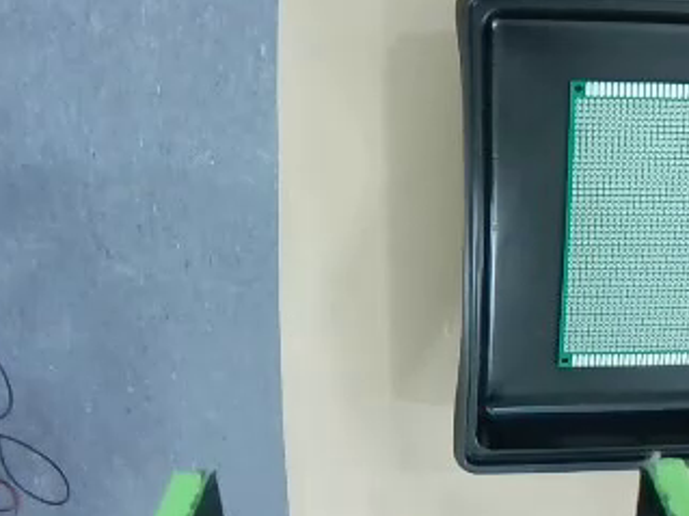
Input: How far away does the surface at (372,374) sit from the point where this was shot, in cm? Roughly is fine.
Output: Depth: 33 cm.
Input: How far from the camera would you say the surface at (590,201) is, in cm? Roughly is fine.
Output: That's 29 cm.
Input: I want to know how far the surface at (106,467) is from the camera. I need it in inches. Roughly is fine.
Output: Estimated at 59 in.
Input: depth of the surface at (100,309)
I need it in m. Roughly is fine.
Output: Estimated at 1.36 m.
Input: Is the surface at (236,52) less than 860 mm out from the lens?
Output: No
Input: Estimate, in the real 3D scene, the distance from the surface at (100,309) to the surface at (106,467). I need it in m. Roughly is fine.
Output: approx 0.35 m
